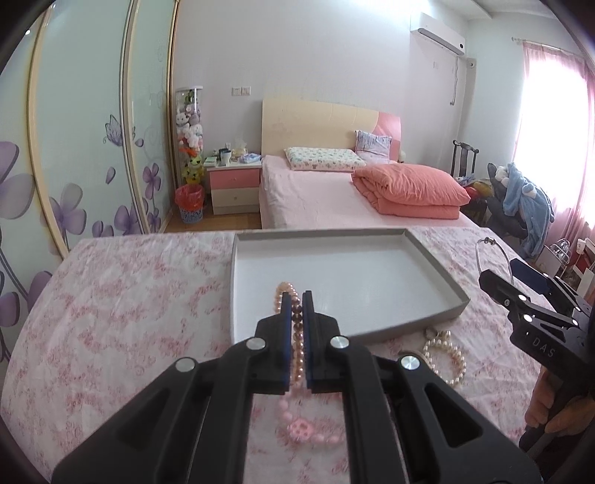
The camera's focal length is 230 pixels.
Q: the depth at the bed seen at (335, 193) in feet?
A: Looks like 4.7 ft.
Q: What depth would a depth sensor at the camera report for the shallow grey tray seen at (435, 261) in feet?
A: The camera is 1.1 ft from the shallow grey tray seen at (435, 261).
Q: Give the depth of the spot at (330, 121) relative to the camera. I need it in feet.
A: Estimated at 6.5 ft.
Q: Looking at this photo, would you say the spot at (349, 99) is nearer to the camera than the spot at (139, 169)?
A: no
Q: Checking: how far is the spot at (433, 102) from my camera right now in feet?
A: The depth is 6.7 ft.
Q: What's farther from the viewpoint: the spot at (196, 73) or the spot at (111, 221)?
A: I'd go with the spot at (196, 73).
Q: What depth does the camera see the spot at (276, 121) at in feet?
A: Depth: 6.3 ft.
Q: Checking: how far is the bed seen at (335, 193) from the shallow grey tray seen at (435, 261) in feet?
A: Close to 3.8 ft.
